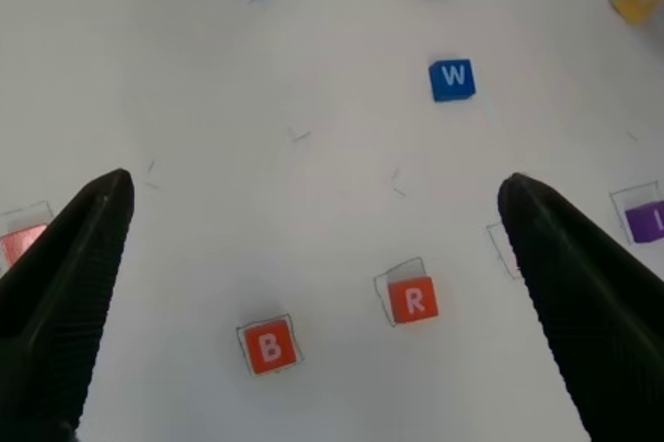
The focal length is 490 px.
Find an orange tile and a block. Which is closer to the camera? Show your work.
Orange tile: pixel (412, 291), depth ~ 35.6 cm
Block: pixel (651, 216), depth ~ 40.4 cm
Compare the depths: 35.6 < 40.4
Closer to the camera: orange tile
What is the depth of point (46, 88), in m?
0.340
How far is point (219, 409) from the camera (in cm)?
33.4
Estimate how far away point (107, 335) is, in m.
0.328
